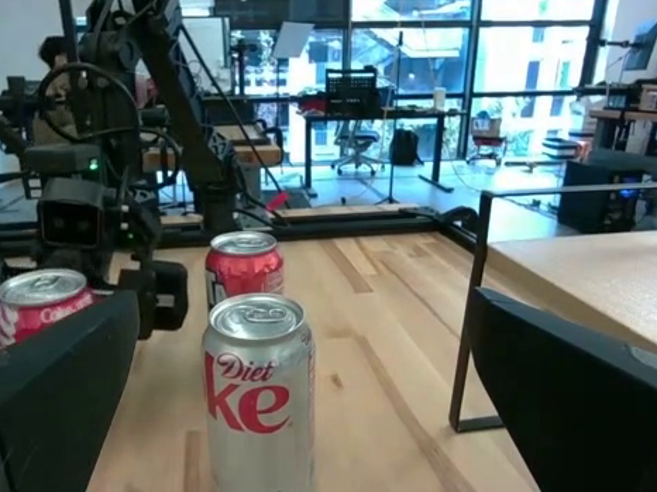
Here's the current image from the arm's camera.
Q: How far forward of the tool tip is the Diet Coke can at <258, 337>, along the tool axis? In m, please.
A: Around 0.106 m forward.
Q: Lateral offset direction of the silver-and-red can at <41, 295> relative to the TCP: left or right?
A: For the silver-and-red can at <41, 295>, it's left.
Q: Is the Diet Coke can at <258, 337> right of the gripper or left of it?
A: Left, that's it.
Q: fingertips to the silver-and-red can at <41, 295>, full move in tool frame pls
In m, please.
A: Move 0.147 m left, 0.072 m down and 0.147 m forward.
